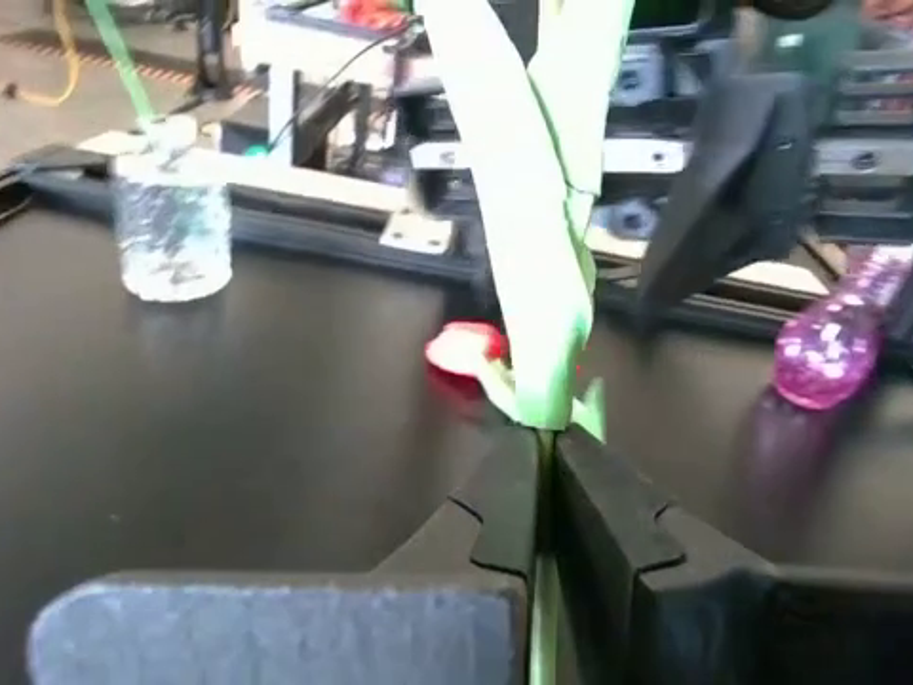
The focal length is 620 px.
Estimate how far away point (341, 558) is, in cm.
26.2
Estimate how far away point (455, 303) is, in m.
0.463
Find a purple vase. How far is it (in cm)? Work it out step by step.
Location: (830, 341)
Edge pixels: (808, 408), (856, 260)
Apparent size = √((856 - 808)² + (408 - 260)²) = 156 px
Physical size ≈ 10.6 cm
Distance = focal length × physical size / apparent size = 620 × 10.6 / 156 = 42.1 cm
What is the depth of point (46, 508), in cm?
25.5
